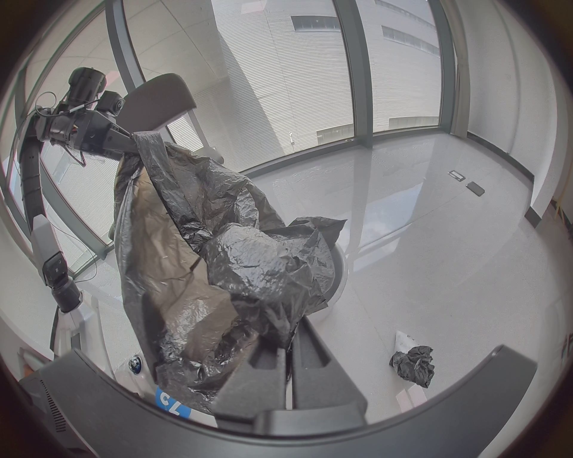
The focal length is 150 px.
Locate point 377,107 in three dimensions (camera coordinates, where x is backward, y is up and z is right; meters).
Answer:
(-1.032, 1.097, 0.821)

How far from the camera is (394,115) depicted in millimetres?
1106

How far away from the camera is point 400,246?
1.710 ft

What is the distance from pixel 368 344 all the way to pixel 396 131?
1.751 meters

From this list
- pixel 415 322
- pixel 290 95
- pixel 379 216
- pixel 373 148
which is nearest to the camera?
pixel 415 322

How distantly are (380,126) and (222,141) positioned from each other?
1.410 m

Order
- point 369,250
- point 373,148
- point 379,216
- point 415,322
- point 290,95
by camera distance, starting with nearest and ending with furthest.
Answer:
point 415,322 < point 369,250 < point 379,216 < point 290,95 < point 373,148

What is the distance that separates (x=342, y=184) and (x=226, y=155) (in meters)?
0.858

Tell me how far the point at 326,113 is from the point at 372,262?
3.808 ft

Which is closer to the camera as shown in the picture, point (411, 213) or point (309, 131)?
point (411, 213)

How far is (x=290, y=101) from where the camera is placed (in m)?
0.919

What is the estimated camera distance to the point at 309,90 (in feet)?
2.917

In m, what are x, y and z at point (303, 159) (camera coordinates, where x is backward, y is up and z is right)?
(-1.167, 0.557, 0.135)

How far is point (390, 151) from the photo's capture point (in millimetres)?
1029

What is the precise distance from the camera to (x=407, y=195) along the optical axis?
686 millimetres

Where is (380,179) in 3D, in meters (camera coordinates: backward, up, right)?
(-0.819, 0.297, 0.562)

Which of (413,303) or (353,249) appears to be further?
(353,249)

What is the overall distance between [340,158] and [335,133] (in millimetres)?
276

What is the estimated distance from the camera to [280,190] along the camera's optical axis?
3.178 feet

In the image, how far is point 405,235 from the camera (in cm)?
54.4

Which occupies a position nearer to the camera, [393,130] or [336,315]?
[336,315]

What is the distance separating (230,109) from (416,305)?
4.649 ft

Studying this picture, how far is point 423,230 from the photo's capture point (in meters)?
0.530
